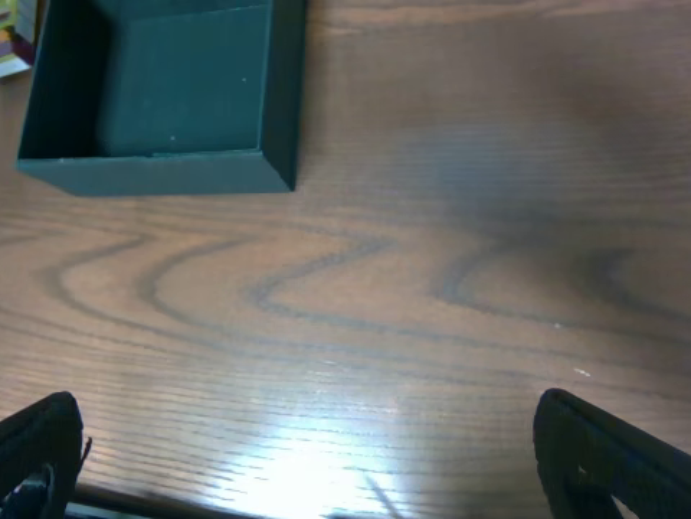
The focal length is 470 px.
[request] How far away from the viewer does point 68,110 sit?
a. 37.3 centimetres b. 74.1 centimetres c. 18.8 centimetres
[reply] a
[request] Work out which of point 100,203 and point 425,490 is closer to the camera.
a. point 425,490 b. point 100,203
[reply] a
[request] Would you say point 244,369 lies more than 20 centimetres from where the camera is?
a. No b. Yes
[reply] b
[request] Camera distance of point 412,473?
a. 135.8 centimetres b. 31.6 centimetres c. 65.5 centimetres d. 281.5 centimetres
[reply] b
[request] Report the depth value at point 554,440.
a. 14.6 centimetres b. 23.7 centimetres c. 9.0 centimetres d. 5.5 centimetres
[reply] c
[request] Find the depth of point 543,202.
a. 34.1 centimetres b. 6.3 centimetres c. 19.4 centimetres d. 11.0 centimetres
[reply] a
